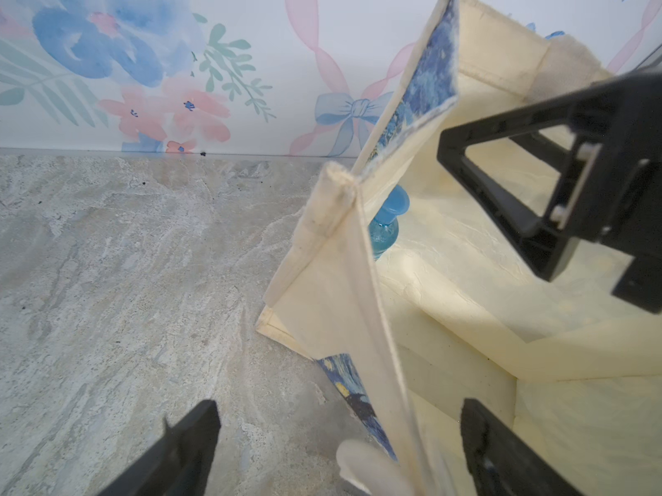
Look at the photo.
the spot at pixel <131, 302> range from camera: 30.5cm
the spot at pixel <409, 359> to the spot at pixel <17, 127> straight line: 54.5cm
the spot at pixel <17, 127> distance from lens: 34.8cm
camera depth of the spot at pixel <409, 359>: 34.8cm
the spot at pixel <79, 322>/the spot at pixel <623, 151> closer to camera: the spot at pixel <623, 151>
